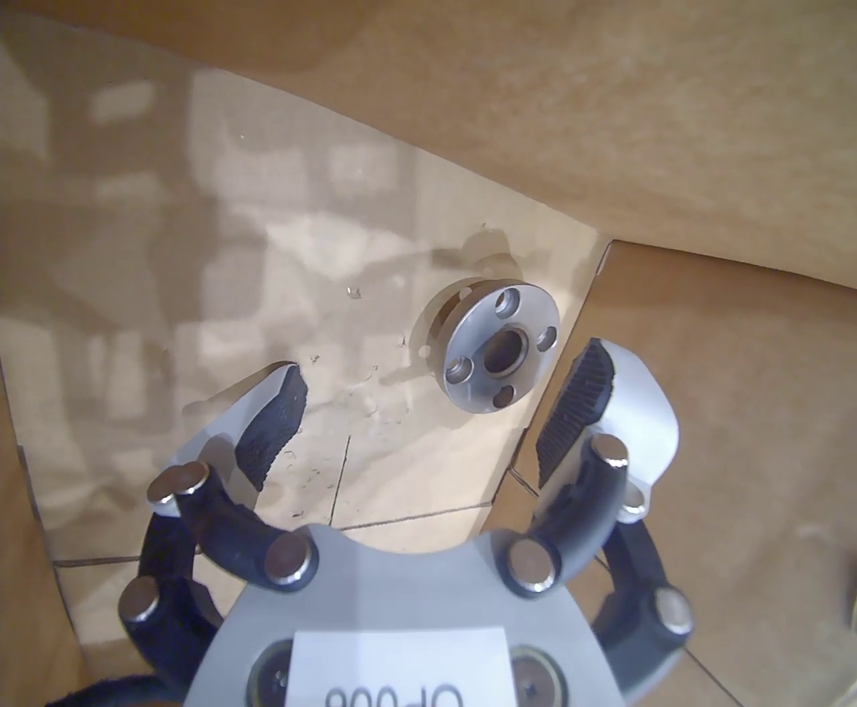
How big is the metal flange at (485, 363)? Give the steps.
Real size ≈ 5.7 cm
Edge pixels: (463, 409), (526, 283)
Size in pixels = sqrt((526 - 463)^2 + (409 - 283)^2) = 141 px
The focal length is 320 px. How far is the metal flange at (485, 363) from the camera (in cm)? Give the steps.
Distance = focal length * real size / size in pixels = 320 * 5.7 / 141 = 12.9 cm
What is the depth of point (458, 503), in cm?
20.0
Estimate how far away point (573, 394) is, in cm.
9.0
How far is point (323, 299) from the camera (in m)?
0.116
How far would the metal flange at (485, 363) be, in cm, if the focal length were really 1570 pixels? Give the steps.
Distance = focal length * real size / size in pixels = 1570 * 5.7 / 141 = 63.5 cm
